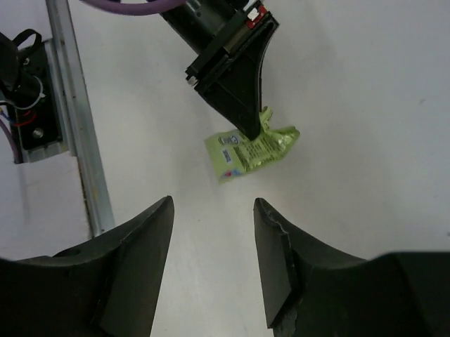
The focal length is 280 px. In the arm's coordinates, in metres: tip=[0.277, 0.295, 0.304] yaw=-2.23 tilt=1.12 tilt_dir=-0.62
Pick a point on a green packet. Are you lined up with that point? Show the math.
Green packet: at (236, 156)
Where the gripper would land, going straight down: (235, 225)
Error right in the image: about 0.007 m
Error up in the image: about 0.073 m
Image right, in the arm's axes = (cos(yaw), sin(yaw)) = (cos(-2.23), sin(-2.23)) = (-0.612, -0.790)
Image up, in the arm's axes = (-sin(yaw), cos(yaw)) = (0.790, -0.612)
Move = error right * image right + error up * image up = 0.007 * (-0.612, -0.790) + 0.073 * (0.790, -0.612) = (0.053, -0.050) m
Goal = tip + move = (0.277, 0.295) + (0.053, -0.050) = (0.330, 0.245) m
Distance to move = sqrt(0.053^2 + (-0.050)^2) = 0.073 m
Lined up (within 0.02 m)? 0.073 >= 0.02, so no
